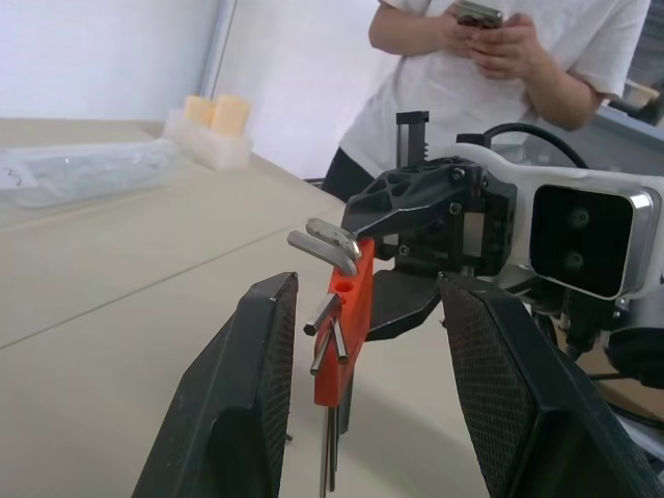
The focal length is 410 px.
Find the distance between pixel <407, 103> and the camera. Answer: around 34 in
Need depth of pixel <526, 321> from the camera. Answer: around 3 in
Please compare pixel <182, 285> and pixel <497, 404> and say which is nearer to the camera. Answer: pixel <497, 404>
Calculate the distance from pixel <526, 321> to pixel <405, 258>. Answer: around 5 in
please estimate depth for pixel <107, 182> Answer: around 19 in
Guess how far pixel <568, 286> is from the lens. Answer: around 6 in
